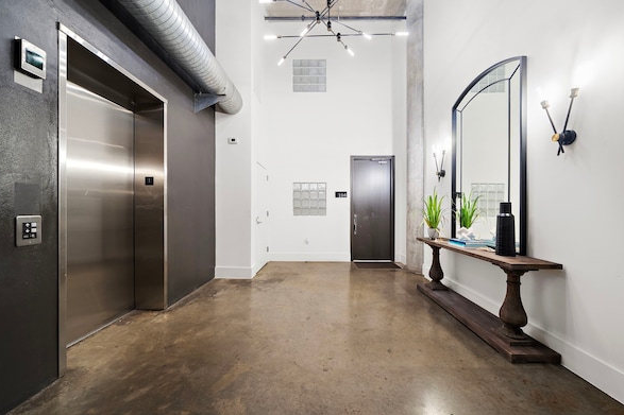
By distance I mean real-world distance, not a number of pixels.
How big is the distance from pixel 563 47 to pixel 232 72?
404cm

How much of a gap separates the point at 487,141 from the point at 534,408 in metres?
2.34

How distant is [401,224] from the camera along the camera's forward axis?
5315mm

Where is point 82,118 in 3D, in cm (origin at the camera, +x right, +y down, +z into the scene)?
(-197, -77, 220)

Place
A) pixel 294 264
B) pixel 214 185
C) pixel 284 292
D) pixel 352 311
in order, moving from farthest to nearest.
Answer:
pixel 294 264, pixel 214 185, pixel 284 292, pixel 352 311

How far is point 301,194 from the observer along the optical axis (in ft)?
18.3

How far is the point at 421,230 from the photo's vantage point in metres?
4.26

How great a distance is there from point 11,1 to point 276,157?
14.1 feet

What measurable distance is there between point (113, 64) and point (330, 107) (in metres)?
4.18

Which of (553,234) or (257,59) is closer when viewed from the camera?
(553,234)

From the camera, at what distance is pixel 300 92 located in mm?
5575

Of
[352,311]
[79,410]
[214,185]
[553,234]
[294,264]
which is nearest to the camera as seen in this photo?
[79,410]

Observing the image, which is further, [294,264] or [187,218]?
[294,264]

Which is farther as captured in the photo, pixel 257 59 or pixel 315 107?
pixel 315 107

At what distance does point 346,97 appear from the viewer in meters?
5.55

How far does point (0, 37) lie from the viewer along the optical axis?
52.7 inches

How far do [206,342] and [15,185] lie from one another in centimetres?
163

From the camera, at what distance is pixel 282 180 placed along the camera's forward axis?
5.59 m

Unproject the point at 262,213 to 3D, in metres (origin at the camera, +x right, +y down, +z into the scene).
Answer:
(-0.97, 0.13, 4.90)

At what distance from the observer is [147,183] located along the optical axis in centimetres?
277

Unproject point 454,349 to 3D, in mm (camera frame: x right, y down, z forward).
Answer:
(1160, 1155, 1965)

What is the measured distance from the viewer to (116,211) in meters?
2.54

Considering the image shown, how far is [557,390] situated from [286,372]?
67.9 inches
